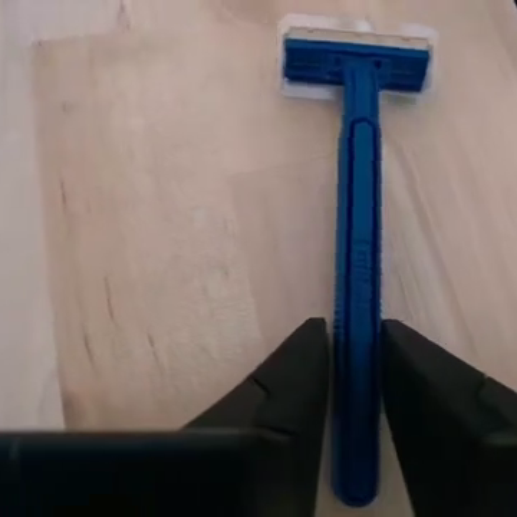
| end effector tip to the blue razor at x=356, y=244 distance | 2.4 cm |
